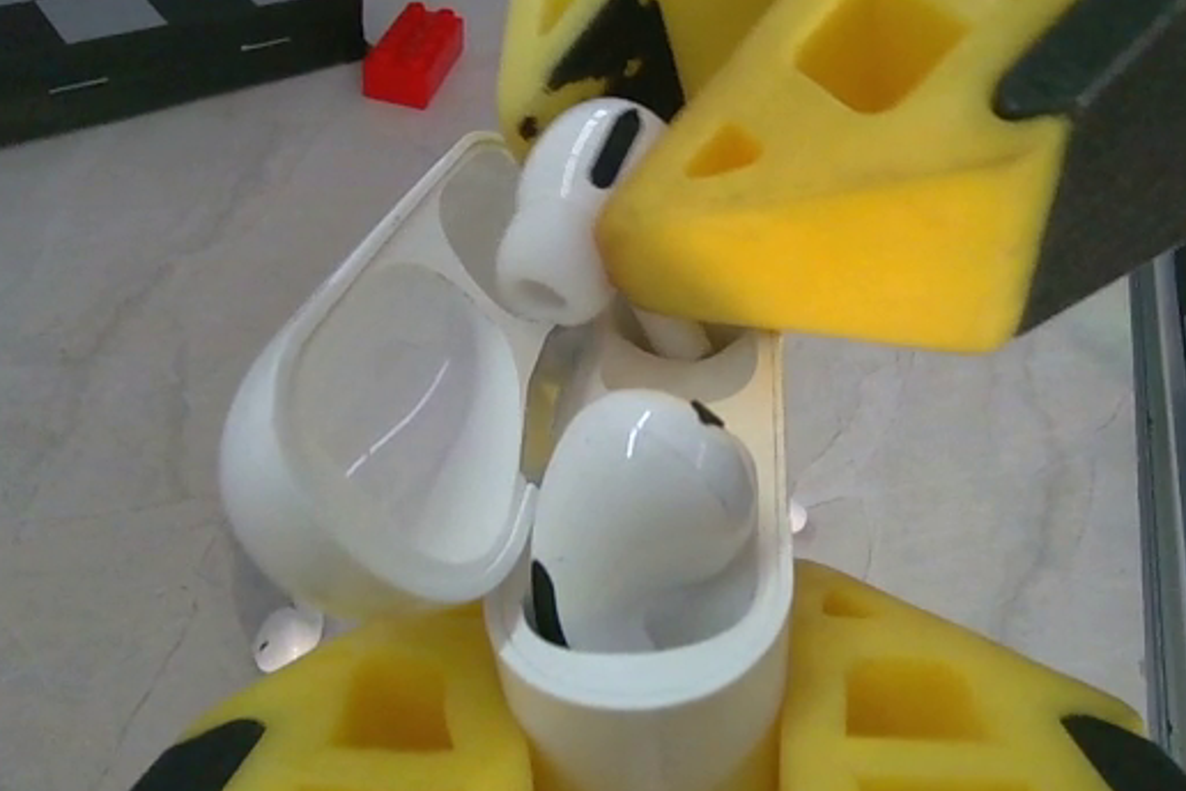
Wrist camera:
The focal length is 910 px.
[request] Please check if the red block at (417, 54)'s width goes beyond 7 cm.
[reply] No
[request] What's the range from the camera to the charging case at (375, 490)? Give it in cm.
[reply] Roughly 5.5 cm.
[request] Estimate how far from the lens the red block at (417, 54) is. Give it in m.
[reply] It's 0.439 m away.
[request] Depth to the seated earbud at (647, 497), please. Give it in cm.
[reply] About 5.7 cm.
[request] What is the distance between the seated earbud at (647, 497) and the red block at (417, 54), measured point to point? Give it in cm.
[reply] Roughly 41.7 cm.
